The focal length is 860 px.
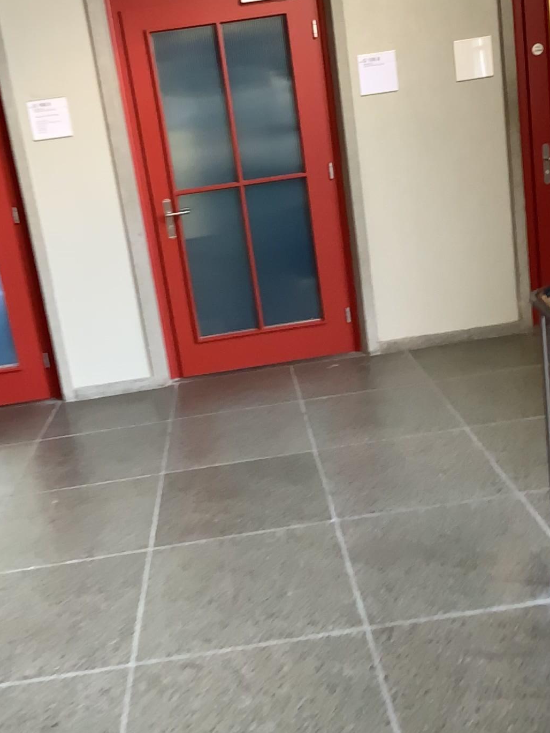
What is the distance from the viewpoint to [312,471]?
3.66 m

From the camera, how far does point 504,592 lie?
104 inches

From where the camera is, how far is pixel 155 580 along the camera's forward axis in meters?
2.97

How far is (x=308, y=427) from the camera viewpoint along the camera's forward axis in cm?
413

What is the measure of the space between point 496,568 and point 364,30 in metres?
3.09

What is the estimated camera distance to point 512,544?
9.44 ft

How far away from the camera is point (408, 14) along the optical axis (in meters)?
4.60

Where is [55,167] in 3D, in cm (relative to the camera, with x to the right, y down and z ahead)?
(-122, -110, 469)

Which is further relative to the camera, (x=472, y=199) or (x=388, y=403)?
(x=472, y=199)

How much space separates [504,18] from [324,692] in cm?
383

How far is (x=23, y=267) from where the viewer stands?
4836mm

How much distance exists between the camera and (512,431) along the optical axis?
3.76m

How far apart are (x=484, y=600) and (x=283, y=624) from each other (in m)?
0.61

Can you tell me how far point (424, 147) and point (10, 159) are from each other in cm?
232

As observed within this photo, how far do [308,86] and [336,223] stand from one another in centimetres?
78

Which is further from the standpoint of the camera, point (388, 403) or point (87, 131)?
point (87, 131)

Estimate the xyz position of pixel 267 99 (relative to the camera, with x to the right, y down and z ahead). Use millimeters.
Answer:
(-39, -1510, 4756)

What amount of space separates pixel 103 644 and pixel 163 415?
199cm

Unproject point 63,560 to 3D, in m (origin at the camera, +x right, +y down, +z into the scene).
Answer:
(-0.78, 0.71, 3.19)

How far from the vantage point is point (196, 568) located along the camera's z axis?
301 centimetres
